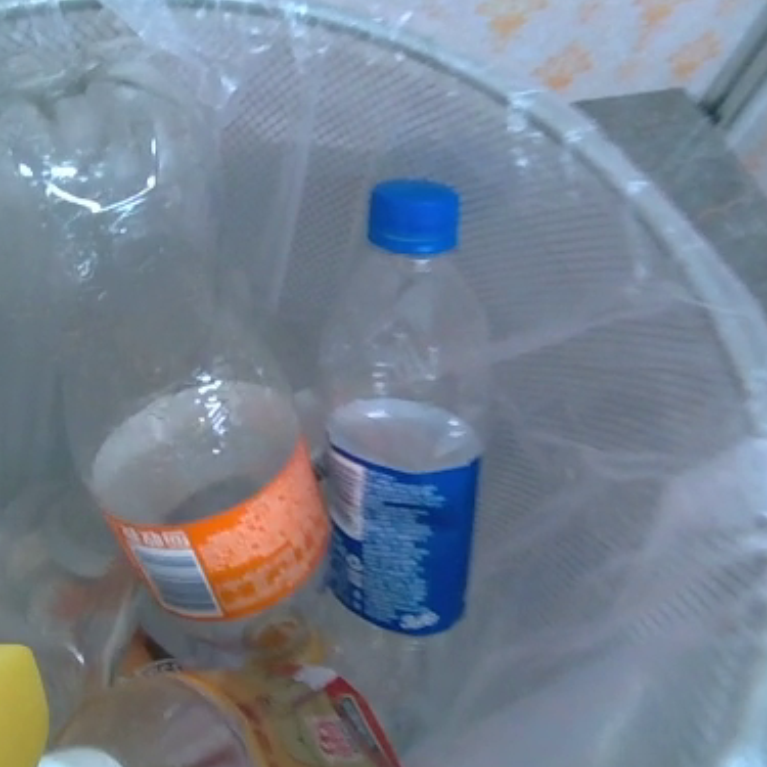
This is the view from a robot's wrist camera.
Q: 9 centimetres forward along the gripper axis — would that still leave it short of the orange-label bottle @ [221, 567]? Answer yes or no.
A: yes
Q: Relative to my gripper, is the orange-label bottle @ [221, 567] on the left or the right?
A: Left.
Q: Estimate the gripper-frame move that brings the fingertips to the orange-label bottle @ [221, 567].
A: Left by 6.9 centimetres; down by 8.9 centimetres; forward by 13.1 centimetres.
